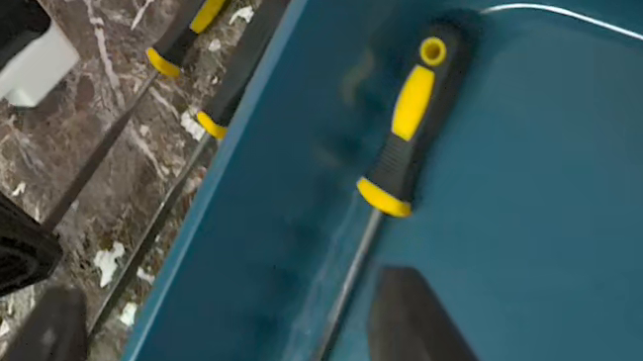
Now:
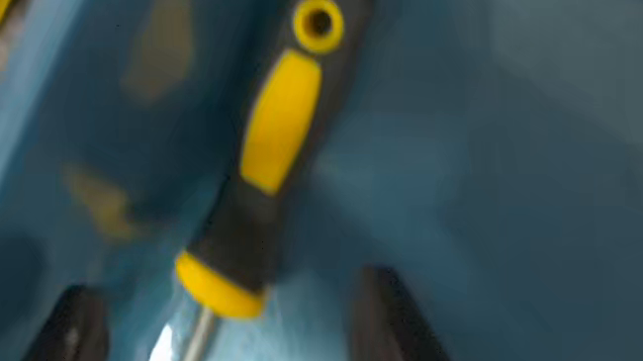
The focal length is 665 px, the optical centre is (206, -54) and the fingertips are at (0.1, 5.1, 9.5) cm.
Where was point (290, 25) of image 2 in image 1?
[418, 53]
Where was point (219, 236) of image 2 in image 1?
[382, 169]
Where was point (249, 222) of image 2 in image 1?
[395, 158]
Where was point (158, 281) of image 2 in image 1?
[346, 196]
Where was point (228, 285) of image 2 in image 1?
[389, 197]
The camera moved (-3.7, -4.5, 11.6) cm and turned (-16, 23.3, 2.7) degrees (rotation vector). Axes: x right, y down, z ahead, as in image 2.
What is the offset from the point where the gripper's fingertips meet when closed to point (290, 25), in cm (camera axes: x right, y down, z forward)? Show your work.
In image 1: (418, 53)
Lens distortion: small
Corrected for the turn = (418, 53) rotated by (16, -23.3, -2.7) degrees = (139, -140)
Disparity in y = -140 - 25 = -165 px
Pixels from centre = -140 - (-54) = -86 px
Depth = (focal length · move down - pixels from centre · move ahead) / disparity = (665 · (-4.5) - (-86) · 11.6) / (-165) = (-2992.5 - (-997.6)) / (-165) = -1994.9 / (-165) = 12.1 cm
Right of the camera = (x - centre x) · depth / focal length = (290 - 206) · 12.1 / 665 = 1.5 cm
Down from the camera = (y - centre y) · depth / focal length = (25 - (-54)) · 12.1 / 665 = 1.4 cm
Offset = (right, down, depth) - fingertips = (1.5, 1.4, 12.1) - (0.1, 5.1, 9.5) = (1.4, -3.7, 2.6) cm
Between the fingers? no
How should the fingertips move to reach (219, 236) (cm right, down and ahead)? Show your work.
In image 1: (382, 169)
Lens distortion: small
Corrected for the turn = (382, 169) rotated by (16, -23.3, -2.7) degrees = (109, -31)
Disparity in y = -31 - 236 = -267 px
Pixels from centre = -31 - (-54) = 23 px
Depth = (focal length · move down - pixels from centre · move ahead) / disparity = (665 · (-4.5) - 23 · 11.6) / (-267) = (-2992.5 - 266.8) / (-267) = -3259.3 / (-267) = 12.2 cm
Right of the camera ≈ 0.2 cm
Down from the camera ≈ 5.0 cm
Offset = (right, down, depth) - fingertips = (0.2, 5.0, 12.2) - (0.1, 5.1, 9.5) = (0.1, -0.1, 2.7) cm
Between the fingers? no
